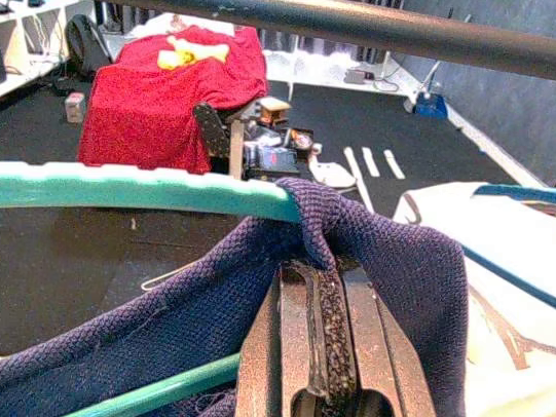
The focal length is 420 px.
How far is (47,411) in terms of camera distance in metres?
0.11

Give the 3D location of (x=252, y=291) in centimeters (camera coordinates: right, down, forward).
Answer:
(-0.6, 2.1, 10.4)

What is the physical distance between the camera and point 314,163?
5.838 feet

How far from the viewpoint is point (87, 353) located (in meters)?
0.11

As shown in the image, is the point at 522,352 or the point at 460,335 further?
the point at 522,352

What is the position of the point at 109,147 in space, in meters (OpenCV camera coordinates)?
(-0.498, -0.179, 1.219)

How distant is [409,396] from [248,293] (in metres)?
0.05

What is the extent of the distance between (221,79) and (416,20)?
1149 mm

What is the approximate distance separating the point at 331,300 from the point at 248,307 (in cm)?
3.1

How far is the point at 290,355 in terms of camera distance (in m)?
0.07

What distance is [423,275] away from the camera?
0.11 metres

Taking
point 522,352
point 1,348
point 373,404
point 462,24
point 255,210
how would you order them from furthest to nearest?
point 1,348, point 522,352, point 462,24, point 255,210, point 373,404

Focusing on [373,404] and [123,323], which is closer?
[373,404]

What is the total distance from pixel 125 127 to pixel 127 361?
1.20m

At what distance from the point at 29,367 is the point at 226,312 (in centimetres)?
5.7

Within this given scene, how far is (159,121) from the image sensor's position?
1208 millimetres

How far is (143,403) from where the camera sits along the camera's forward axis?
4.25 inches

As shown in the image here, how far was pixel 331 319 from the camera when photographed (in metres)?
0.08

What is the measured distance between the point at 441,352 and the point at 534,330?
20.8cm

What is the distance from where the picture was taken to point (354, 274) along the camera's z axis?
0.294 ft

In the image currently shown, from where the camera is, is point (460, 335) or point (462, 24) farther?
point (462, 24)

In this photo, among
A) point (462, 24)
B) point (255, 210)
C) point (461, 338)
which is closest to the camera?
point (255, 210)

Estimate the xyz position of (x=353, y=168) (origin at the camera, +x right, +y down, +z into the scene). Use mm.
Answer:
(324, -169, 1803)
